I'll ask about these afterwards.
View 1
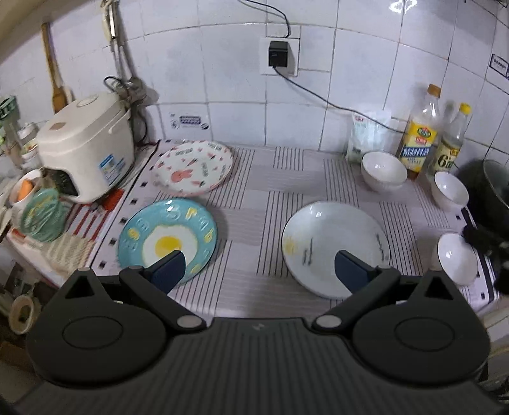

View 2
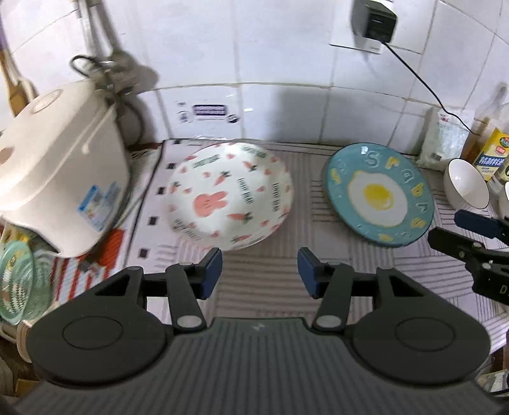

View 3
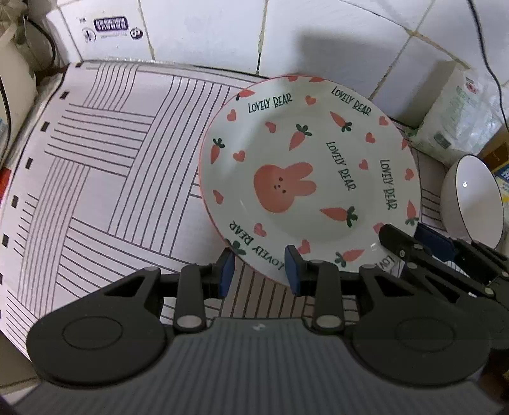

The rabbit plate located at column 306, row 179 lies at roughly 8.1 in from the camera.
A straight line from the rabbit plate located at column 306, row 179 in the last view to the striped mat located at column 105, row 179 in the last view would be 8.0 in long.
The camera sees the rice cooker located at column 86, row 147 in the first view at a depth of 15.9 in.
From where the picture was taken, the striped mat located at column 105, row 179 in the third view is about 8.5 in away.
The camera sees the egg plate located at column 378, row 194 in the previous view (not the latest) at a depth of 14.0 in.
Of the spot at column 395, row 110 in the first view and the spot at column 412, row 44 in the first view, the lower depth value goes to the spot at column 412, row 44 in the first view.
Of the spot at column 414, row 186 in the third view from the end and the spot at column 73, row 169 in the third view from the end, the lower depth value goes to the spot at column 73, row 169 in the third view from the end.
